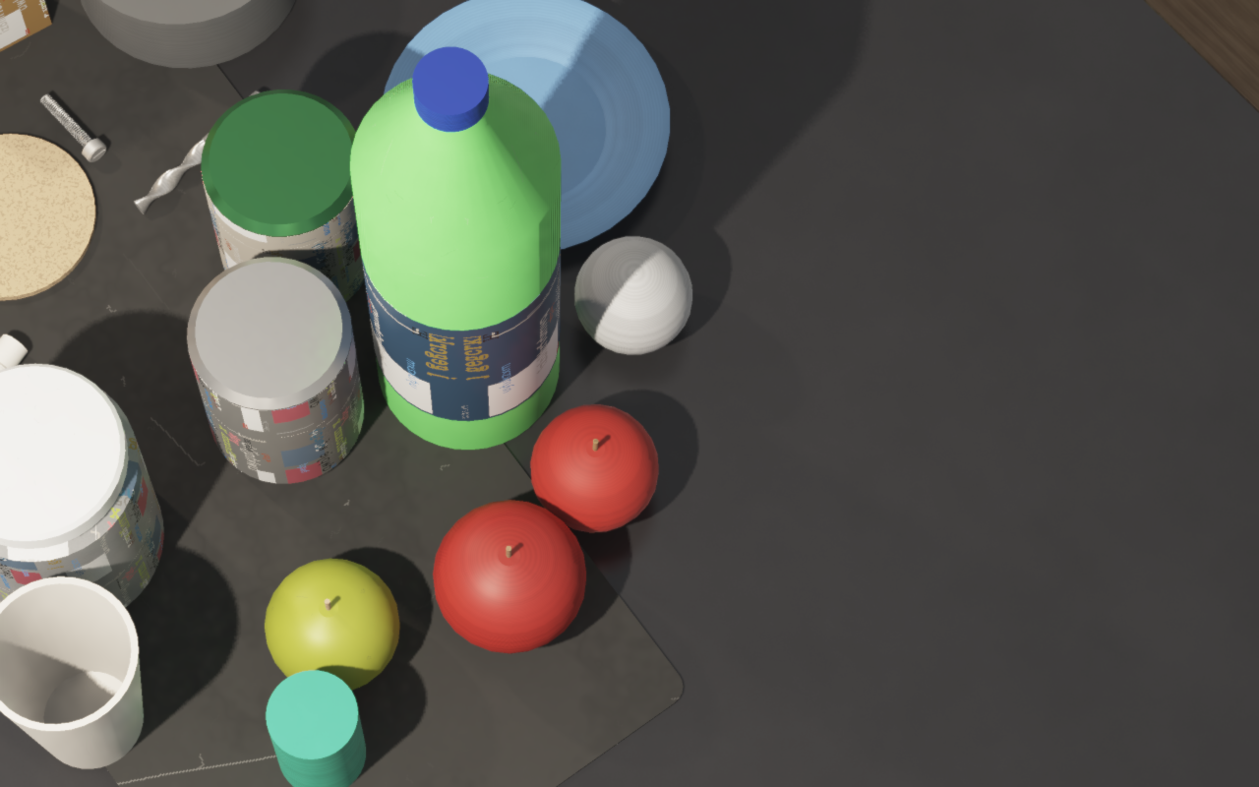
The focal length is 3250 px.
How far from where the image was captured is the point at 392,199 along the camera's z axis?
4.356 feet

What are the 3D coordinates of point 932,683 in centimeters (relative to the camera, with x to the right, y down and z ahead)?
(14.2, 13.6, 152.2)

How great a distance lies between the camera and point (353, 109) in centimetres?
161.9

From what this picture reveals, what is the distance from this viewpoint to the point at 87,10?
1.622m

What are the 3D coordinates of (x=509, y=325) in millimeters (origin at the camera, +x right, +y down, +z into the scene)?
(-52, -30, 1421)

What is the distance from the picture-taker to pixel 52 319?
1.574 m

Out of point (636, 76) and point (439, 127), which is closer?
point (439, 127)

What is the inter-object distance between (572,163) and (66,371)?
0.989ft

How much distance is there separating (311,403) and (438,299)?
0.108 metres

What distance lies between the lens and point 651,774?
59.19 inches

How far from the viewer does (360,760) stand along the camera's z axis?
1485mm

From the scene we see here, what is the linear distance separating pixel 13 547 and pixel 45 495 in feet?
0.090

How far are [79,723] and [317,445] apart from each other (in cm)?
18.7

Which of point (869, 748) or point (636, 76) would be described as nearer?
point (869, 748)

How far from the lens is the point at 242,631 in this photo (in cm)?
152.1

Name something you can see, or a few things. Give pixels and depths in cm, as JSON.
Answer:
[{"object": "ball", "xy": [633, 295], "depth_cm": 152.8}, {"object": "cup", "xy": [71, 670], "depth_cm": 150.2}]

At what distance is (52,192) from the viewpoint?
159.3 cm

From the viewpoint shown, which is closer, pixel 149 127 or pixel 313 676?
pixel 313 676
